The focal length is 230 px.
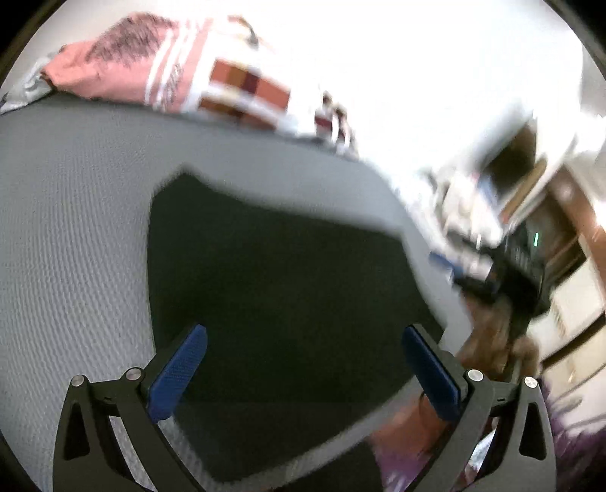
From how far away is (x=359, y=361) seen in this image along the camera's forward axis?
0.701ft

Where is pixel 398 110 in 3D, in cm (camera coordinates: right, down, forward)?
(33.2, -50.9, 65.0)

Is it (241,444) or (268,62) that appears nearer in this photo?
(241,444)

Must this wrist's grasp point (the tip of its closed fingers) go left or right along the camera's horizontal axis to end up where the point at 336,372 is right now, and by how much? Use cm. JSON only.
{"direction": "right", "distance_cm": 3.0}

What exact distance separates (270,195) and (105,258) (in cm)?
22.4

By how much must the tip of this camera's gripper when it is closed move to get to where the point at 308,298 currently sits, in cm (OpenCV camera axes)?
(0.5, 0.7, 9.5)

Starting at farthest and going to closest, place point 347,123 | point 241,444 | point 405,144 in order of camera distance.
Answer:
1. point 405,144
2. point 347,123
3. point 241,444

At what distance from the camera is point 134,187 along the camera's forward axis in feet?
0.621

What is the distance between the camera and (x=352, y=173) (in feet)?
1.836

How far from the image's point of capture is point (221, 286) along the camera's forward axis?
7.29 inches

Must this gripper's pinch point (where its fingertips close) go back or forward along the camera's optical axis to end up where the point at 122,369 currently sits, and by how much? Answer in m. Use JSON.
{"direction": "back", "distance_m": 0.024}

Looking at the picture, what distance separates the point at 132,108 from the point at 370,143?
0.750 metres

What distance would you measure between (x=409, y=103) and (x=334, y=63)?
34.0 centimetres

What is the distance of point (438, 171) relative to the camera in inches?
40.01

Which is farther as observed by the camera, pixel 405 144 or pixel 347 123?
pixel 405 144

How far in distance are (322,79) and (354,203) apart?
38.0 cm

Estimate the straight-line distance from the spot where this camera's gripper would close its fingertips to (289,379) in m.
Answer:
0.077

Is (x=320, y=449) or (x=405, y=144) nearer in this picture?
(x=320, y=449)

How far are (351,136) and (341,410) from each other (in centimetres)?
63.4

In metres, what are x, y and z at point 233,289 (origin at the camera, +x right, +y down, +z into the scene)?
(-0.060, 0.028, 0.189)

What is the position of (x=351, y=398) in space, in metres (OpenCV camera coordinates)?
(0.045, 0.135, 0.187)

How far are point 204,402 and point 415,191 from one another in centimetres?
102.5

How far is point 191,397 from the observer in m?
0.123

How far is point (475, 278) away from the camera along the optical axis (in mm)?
275

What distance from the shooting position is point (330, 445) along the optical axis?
15.0 cm

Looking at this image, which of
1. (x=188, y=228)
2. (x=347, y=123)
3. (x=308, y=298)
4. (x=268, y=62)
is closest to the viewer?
(x=188, y=228)

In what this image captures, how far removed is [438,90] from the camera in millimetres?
596
